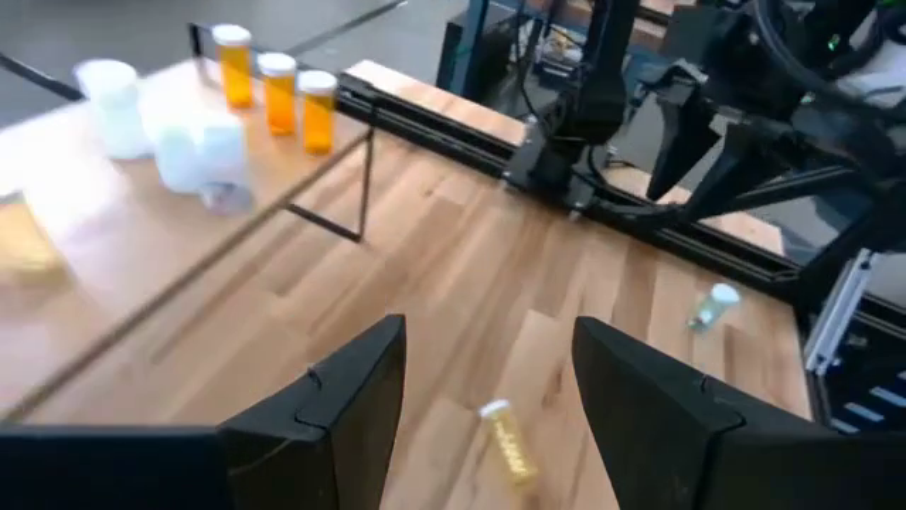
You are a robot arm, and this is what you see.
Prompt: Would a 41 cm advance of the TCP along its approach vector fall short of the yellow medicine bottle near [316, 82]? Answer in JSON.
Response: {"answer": false}

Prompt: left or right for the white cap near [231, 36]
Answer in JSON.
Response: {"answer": "left"}

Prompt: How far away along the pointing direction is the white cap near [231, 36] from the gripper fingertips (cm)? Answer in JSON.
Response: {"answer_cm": 31.1}

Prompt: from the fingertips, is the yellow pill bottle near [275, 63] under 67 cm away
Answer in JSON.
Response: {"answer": true}

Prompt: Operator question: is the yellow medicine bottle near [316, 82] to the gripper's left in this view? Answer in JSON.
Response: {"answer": true}

